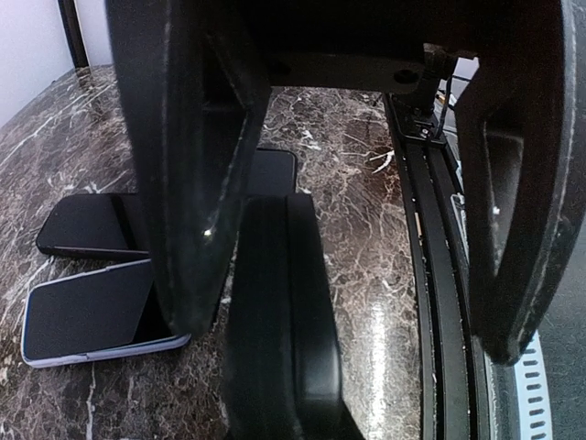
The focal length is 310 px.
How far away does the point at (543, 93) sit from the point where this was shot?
4.0 cm.
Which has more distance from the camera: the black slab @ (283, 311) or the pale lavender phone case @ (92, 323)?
The pale lavender phone case.
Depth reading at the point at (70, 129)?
39.4 cm.
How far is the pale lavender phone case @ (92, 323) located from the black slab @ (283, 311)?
21.4 cm.
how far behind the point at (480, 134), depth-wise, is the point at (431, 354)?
13.7 cm.
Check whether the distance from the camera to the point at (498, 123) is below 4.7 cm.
No.
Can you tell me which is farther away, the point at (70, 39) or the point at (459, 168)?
The point at (70, 39).
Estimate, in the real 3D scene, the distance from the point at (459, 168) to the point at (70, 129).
55.6 cm.
